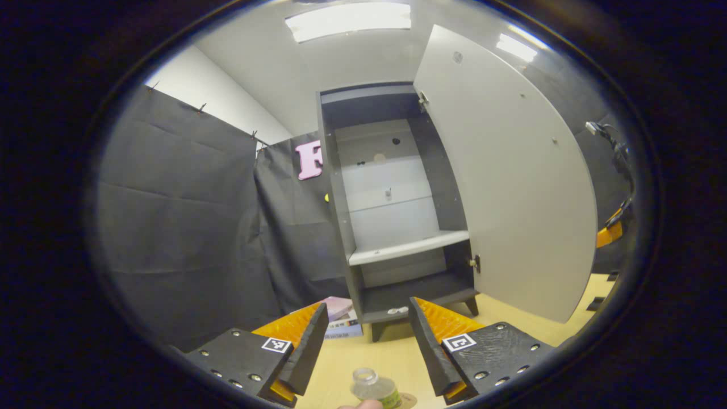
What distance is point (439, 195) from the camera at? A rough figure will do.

70 cm.

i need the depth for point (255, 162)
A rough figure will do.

The camera is 127 cm from point (255, 162).

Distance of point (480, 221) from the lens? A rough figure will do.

Somewhere near 42 cm.

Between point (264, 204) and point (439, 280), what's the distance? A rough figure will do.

About 118 cm apart.

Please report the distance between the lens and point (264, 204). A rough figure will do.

Approximately 115 cm.

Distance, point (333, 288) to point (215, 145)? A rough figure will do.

Roughly 133 cm in a straight line.

